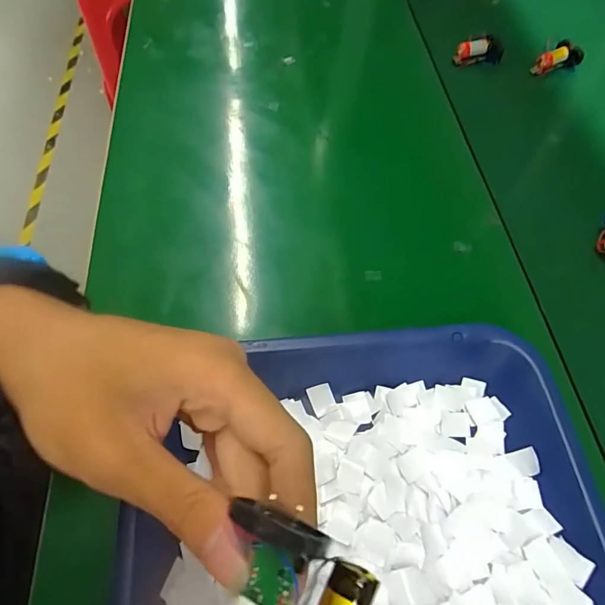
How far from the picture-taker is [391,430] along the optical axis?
27.0 cm

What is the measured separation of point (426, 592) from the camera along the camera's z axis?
0.704ft

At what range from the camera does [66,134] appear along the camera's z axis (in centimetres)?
173.9

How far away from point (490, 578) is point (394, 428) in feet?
0.292

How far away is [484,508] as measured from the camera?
9.71 inches

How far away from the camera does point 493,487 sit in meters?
0.252

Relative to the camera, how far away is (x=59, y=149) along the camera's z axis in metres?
1.771

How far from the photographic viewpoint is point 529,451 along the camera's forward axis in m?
0.257

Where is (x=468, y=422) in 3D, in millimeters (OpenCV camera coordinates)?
(107, 77, 276)

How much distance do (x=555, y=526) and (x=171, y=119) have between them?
0.435 m

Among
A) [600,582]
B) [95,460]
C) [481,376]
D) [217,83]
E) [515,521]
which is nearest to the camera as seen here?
[95,460]

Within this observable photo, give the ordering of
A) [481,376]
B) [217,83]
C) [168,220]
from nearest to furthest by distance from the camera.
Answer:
[481,376]
[168,220]
[217,83]

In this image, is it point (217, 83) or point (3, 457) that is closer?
point (3, 457)

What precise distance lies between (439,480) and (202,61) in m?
0.475

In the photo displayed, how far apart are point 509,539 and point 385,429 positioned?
8.7 cm

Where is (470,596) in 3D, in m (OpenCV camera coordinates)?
(0.084, 0.148, 0.215)

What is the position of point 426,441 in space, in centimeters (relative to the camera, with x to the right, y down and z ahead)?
(7.7, 8.7, 26.7)

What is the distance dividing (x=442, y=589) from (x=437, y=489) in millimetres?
49

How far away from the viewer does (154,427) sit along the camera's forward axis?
0.155 m

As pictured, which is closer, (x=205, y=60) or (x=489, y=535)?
(x=489, y=535)

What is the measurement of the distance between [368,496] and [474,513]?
0.061 m

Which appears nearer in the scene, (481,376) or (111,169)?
(481,376)

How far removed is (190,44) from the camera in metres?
0.485
